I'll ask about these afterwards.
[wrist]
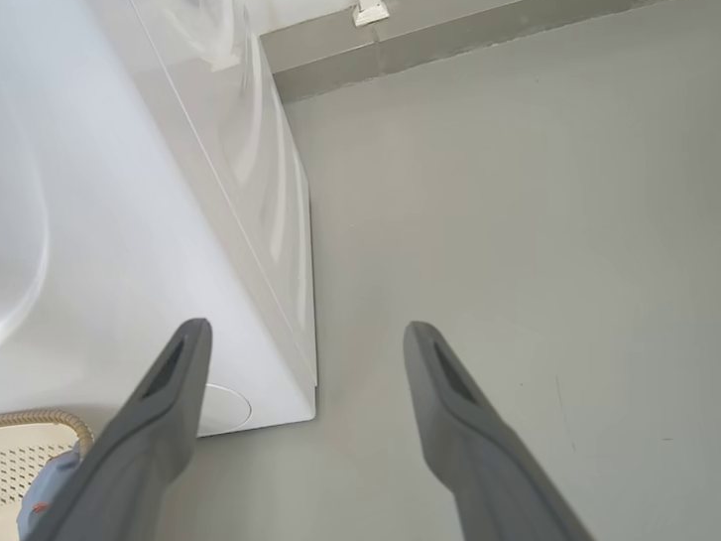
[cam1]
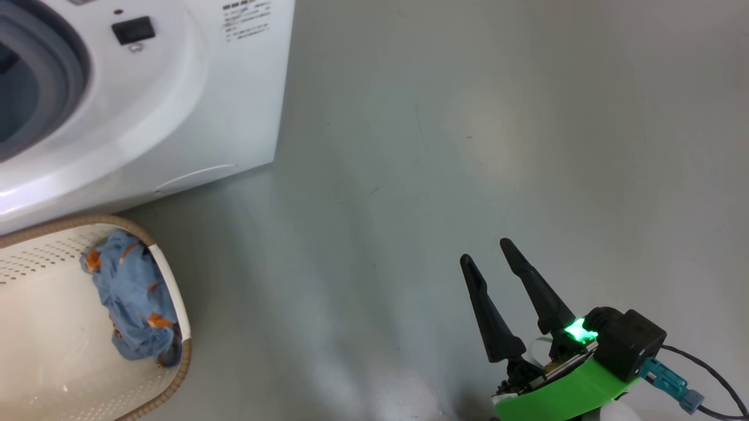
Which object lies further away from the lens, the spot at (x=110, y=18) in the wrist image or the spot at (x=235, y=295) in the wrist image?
spot at (x=235, y=295) in the wrist image

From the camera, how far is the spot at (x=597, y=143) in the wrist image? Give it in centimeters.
69.7

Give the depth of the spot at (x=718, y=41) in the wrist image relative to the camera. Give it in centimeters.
78.7

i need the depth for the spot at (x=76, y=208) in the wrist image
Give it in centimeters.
27.2

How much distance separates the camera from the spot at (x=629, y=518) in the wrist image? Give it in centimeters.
39.7

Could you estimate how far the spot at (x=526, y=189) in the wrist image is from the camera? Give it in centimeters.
67.1

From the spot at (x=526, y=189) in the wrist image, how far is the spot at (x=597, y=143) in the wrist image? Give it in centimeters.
12.5

